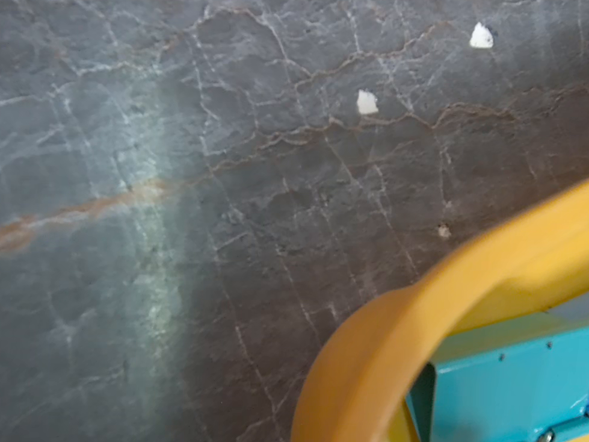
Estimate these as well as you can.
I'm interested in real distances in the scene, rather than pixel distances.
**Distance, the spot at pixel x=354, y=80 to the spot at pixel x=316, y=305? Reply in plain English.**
I'd say 64 millimeters.

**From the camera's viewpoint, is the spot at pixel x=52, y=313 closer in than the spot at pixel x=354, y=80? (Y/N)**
Y

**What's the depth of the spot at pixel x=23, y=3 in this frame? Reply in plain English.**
The camera is 111 millimeters from the spot at pixel x=23, y=3.

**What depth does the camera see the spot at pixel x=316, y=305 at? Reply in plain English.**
It's about 113 millimeters away.

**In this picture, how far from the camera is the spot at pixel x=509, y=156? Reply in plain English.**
Roughly 134 millimeters.

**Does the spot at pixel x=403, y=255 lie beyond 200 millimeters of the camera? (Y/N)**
N

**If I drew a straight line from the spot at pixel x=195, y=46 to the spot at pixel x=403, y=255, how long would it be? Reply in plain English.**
Around 81 millimeters, point to point.

